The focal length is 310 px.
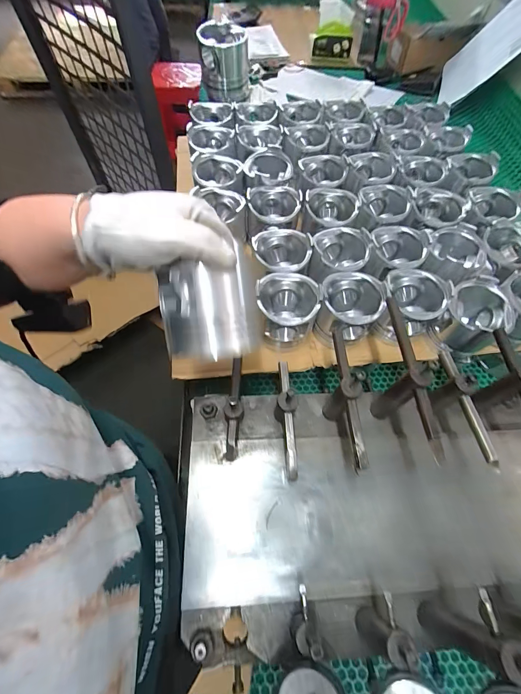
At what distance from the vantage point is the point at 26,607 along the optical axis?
0.397 feet

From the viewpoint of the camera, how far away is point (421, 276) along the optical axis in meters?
0.43

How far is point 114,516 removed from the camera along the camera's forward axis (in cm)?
19.9

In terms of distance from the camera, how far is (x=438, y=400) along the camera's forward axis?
0.35 meters

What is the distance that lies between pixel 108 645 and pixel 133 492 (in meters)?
0.10

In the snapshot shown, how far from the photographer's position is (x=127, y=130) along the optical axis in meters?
1.09

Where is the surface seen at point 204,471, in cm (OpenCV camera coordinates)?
(-6.1, 13.7, 33.9)

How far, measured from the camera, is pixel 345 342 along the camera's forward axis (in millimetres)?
436

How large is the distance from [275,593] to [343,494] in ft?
0.37

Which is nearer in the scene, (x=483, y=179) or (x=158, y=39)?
(x=483, y=179)

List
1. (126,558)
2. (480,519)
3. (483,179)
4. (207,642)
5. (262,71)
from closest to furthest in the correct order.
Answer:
(126,558) < (207,642) < (480,519) < (483,179) < (262,71)

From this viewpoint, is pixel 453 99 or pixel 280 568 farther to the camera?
pixel 453 99

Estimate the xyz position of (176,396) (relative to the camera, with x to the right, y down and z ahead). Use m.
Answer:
(-0.345, 0.202, 1.269)

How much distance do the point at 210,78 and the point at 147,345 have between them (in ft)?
3.22

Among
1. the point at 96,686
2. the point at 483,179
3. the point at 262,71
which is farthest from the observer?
the point at 262,71

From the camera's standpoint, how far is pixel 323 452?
13.95 inches

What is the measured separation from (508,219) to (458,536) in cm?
47.5

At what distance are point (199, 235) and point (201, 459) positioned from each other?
243 millimetres

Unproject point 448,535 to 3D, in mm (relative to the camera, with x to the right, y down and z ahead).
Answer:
(195, 196, 322)

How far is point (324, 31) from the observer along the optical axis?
1091 mm

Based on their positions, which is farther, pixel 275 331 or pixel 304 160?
pixel 304 160

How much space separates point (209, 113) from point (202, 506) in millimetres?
713

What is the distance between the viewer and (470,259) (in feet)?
1.52
